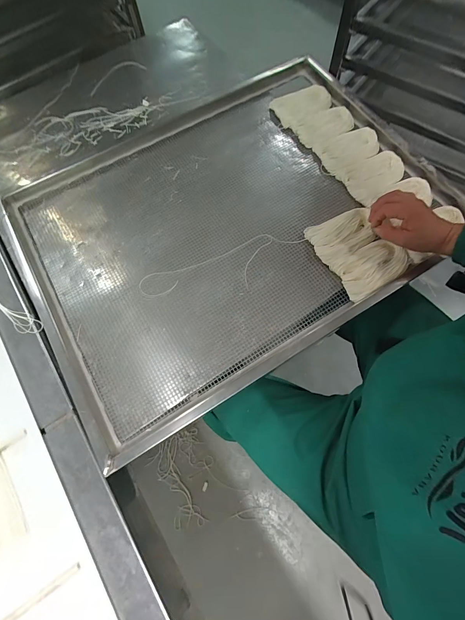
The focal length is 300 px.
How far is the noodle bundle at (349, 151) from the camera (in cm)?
67.5
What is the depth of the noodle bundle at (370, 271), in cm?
55.8
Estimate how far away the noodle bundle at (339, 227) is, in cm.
58.6
